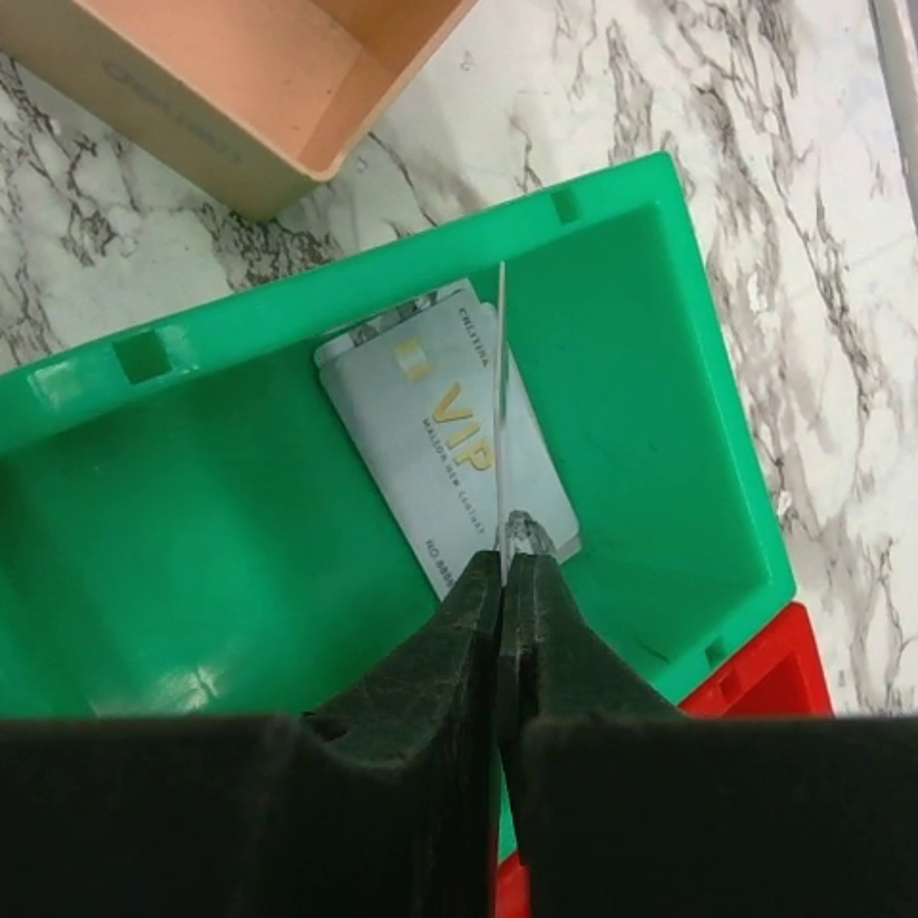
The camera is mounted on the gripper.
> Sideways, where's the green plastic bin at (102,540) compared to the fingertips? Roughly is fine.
From here, 10 centimeters to the left.
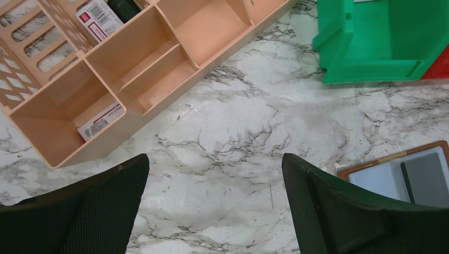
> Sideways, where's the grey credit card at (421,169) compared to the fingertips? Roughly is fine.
From here, 26 centimeters to the right.
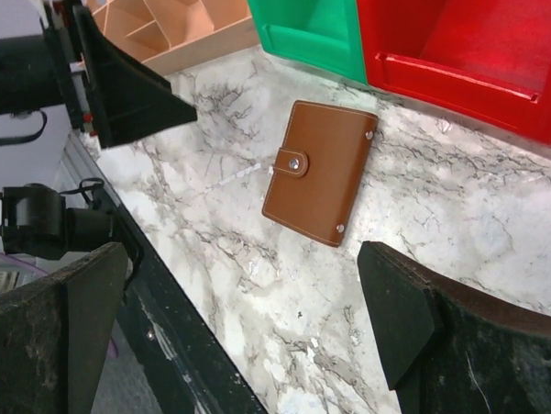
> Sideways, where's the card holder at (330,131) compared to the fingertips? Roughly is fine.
From here, 6 centimeters to the right.
